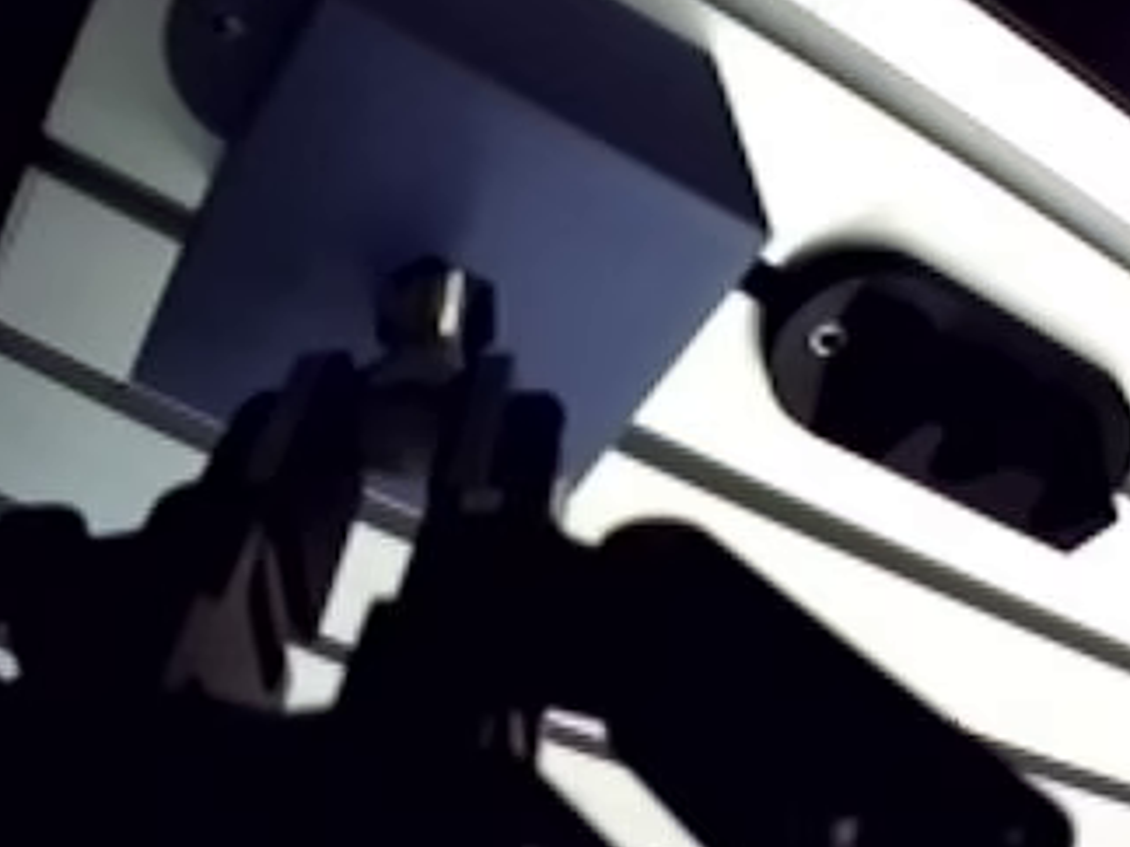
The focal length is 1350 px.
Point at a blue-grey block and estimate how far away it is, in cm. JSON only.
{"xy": [495, 127], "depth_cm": 18.8}
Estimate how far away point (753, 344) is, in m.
0.296
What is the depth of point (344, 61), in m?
0.180
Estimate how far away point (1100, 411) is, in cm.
30.3
